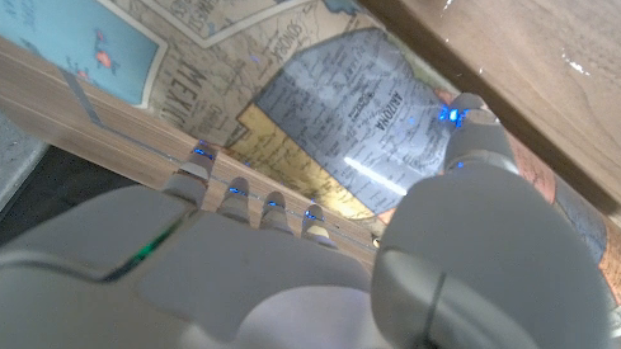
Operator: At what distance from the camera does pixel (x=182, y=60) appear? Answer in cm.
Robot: 11.5 centimeters.
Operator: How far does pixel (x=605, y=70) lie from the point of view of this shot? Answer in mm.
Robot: 143 millimeters.
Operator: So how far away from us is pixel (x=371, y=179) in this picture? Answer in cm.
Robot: 13.6 centimeters.
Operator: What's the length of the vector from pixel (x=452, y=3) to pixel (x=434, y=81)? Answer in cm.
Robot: 5.5 centimeters.
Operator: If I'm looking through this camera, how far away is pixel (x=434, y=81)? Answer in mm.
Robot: 125 millimeters.
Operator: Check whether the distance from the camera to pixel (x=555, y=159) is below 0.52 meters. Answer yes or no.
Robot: Yes.
